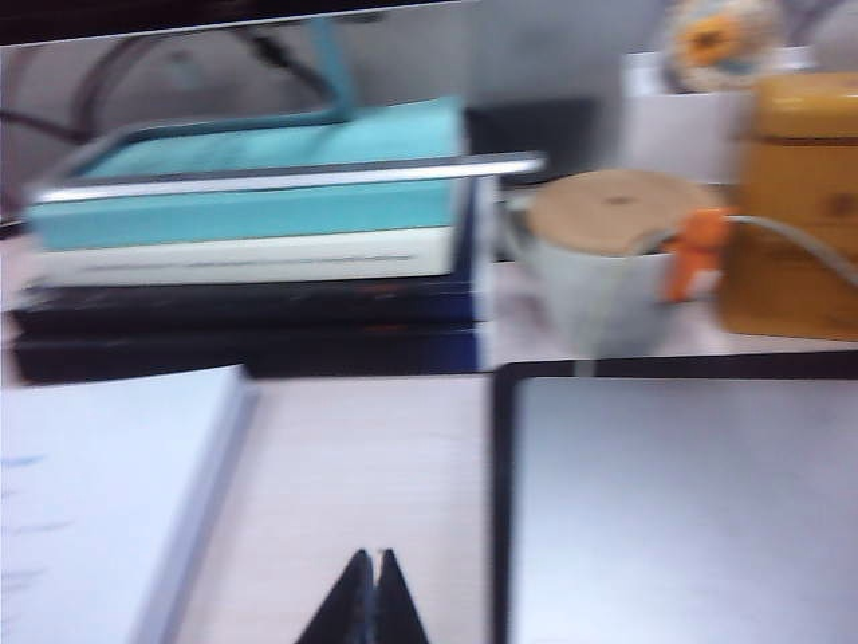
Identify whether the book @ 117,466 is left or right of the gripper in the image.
left

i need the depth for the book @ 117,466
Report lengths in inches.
roughly 11.2 inches

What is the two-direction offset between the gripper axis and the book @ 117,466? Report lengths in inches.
5.6 inches to the left, then 4.9 inches down

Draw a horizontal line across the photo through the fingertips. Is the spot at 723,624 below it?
yes

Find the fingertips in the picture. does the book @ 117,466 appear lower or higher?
higher

